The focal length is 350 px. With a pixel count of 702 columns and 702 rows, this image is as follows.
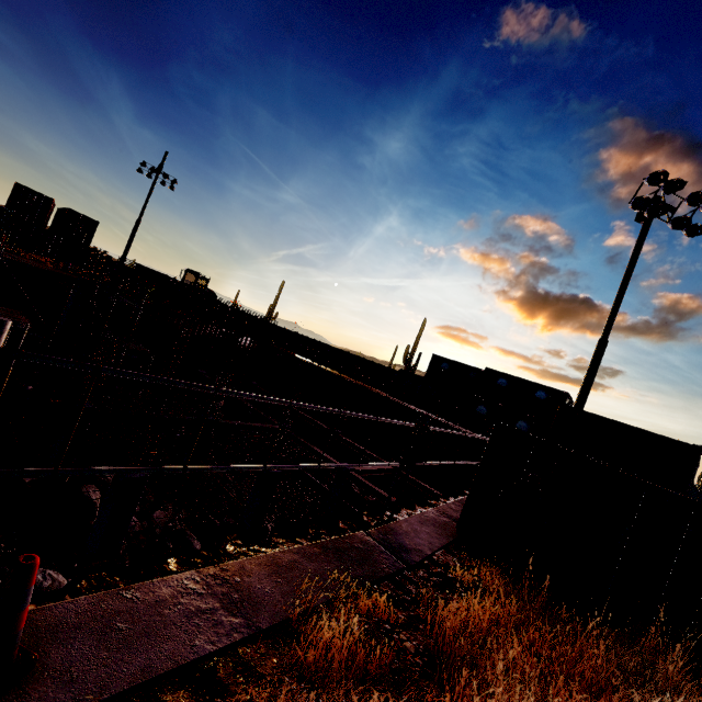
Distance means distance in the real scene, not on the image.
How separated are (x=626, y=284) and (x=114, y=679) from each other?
16.3 m

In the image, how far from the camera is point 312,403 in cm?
3200

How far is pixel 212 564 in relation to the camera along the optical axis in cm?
259

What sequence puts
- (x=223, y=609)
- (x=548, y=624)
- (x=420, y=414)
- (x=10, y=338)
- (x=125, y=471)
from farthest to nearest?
(x=420, y=414), (x=10, y=338), (x=548, y=624), (x=223, y=609), (x=125, y=471)

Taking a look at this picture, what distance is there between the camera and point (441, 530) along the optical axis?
15.8 ft

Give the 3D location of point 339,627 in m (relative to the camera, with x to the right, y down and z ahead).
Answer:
(-0.08, 1.92, 2.43)

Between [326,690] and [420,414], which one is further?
[420,414]

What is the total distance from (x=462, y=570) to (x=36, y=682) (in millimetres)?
3580

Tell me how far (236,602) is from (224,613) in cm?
12

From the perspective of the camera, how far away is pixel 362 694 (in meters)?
1.99

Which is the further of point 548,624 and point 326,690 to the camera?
point 548,624

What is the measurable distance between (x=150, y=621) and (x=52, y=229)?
4394cm

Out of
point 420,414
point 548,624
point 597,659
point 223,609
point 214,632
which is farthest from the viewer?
point 420,414

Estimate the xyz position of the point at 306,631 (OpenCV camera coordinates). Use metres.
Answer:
(-0.28, 1.77, 2.22)

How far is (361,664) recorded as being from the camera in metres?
2.10

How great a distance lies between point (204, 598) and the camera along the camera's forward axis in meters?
2.21

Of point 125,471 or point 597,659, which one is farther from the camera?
point 597,659

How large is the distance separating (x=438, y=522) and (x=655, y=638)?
246 centimetres

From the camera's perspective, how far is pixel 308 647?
212 centimetres

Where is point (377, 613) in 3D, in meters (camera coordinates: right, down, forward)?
(0.21, 2.06, 2.75)

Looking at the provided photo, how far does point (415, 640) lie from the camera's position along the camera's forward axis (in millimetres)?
2619

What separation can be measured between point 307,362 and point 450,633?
31.4 metres

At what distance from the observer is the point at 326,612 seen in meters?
2.53
